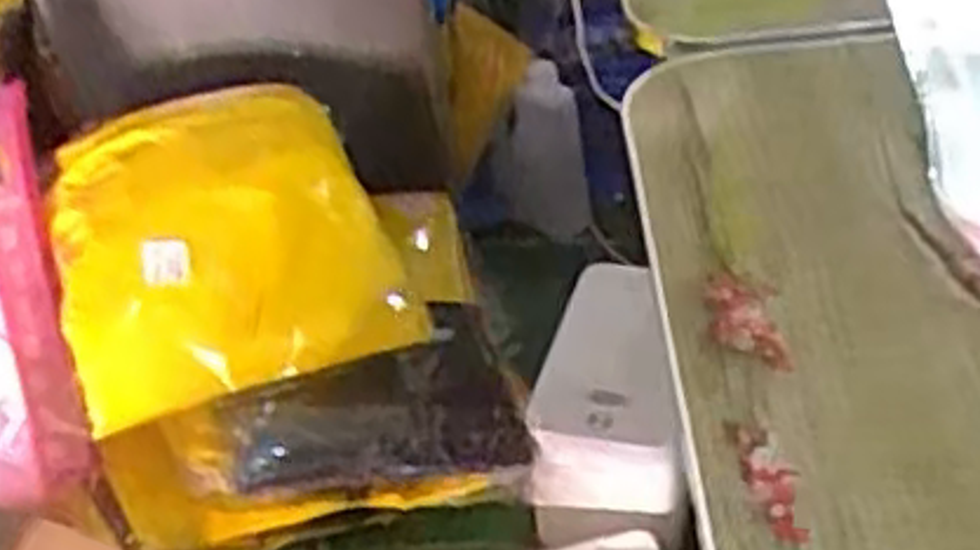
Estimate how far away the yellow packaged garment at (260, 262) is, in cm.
99.8
